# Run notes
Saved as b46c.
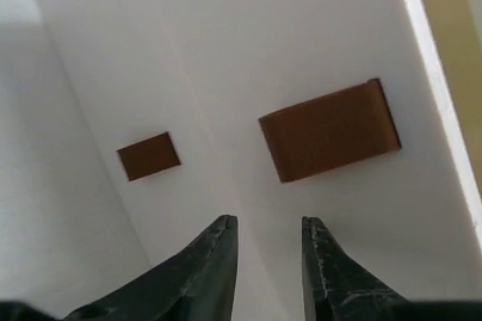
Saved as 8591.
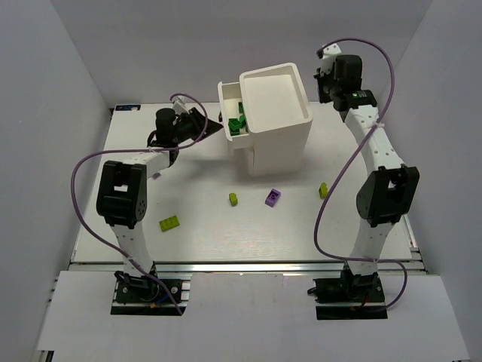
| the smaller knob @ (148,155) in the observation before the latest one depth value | 25.1 centimeters |
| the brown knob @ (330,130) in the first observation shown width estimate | 2.3 centimeters |
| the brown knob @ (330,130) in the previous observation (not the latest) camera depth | 15.0 centimeters |
